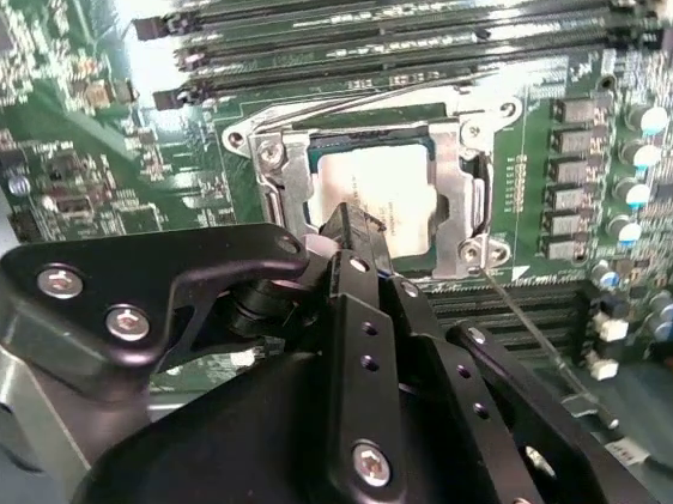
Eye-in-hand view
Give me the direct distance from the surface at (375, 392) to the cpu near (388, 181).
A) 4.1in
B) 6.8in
A) 4.1in
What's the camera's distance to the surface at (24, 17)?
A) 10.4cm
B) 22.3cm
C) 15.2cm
C) 15.2cm
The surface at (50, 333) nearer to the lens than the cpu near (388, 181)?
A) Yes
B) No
A) Yes
